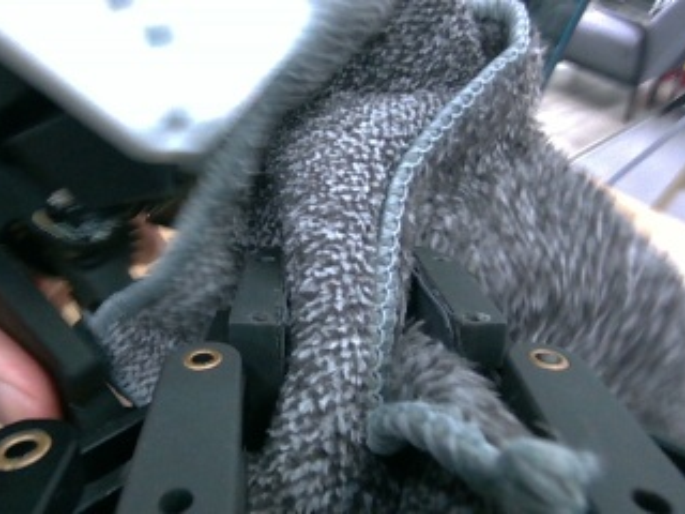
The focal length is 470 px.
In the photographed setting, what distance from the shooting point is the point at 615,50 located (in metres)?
2.649

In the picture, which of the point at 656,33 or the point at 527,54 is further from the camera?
the point at 656,33

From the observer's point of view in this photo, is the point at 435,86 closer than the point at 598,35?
Yes

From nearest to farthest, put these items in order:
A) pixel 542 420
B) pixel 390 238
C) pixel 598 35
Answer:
pixel 542 420, pixel 390 238, pixel 598 35

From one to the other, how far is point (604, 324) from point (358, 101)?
0.228 ft

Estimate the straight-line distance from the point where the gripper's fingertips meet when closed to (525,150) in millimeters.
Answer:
56

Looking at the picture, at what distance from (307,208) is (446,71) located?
48 mm

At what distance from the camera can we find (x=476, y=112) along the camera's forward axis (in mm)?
102

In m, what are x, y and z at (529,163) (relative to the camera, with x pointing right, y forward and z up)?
(0.045, 0.115, 0.022)

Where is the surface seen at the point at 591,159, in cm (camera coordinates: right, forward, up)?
(114.6, 222.4, 45.0)

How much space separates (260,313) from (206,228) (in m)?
0.030

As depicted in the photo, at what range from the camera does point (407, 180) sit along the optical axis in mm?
92

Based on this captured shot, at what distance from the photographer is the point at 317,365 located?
0.236ft

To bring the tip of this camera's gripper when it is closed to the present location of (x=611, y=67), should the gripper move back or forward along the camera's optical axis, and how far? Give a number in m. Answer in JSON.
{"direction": "forward", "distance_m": 2.595}

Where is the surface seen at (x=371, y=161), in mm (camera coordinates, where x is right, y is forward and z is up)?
(6, 93, 19)

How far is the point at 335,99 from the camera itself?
101 millimetres

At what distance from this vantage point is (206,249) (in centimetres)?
9.8

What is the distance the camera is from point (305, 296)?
3.13 inches

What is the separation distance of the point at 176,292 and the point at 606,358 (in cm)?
9.1

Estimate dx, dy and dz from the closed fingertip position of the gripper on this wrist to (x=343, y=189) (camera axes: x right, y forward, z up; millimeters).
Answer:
(-1, -23, 22)

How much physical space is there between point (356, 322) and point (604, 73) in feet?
10.654

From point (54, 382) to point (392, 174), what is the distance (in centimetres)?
9.2

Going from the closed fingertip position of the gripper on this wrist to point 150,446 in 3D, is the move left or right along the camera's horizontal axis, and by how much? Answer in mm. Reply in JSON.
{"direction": "left", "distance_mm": 22}

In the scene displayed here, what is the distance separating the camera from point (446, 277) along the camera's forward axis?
88mm

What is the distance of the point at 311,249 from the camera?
0.084 m

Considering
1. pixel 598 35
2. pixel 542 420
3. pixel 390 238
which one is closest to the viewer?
pixel 542 420
